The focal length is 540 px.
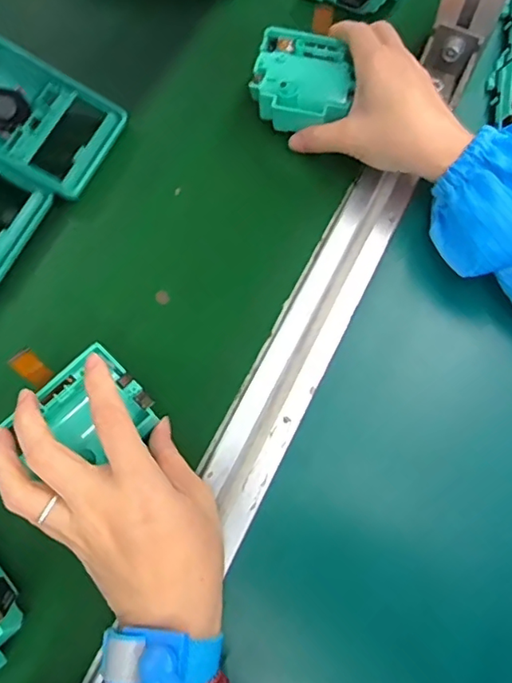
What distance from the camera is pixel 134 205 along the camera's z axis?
386 millimetres

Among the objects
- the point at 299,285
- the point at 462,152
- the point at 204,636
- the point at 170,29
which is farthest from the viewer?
the point at 170,29

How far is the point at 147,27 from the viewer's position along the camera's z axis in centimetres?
50.4

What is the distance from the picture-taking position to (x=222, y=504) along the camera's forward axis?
1.011 ft

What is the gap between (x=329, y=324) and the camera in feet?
1.129

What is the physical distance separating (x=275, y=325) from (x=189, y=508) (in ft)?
0.443

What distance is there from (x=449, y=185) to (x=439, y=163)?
0.015 meters

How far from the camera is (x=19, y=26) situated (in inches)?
21.45

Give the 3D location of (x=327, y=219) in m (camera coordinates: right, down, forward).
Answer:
(0.049, -0.084, 0.372)

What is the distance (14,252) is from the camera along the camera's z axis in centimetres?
36.4

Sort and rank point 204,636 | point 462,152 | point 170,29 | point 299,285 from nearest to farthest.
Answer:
point 204,636, point 462,152, point 299,285, point 170,29

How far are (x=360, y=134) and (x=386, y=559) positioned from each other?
1.256 feet

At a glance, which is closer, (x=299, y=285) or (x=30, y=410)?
(x=30, y=410)

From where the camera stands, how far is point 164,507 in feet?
0.827

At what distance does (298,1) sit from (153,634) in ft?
1.540

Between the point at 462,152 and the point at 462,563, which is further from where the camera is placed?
the point at 462,563

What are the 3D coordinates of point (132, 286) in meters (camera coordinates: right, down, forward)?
(-0.083, -0.037, 0.362)

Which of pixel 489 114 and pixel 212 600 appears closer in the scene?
pixel 212 600

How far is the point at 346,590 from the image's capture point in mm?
500

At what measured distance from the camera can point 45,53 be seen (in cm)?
56.4

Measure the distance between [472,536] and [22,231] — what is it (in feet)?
1.518

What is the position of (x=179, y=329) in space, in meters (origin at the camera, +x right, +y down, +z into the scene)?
(-0.050, -0.008, 0.347)

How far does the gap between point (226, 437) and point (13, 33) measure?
486 millimetres
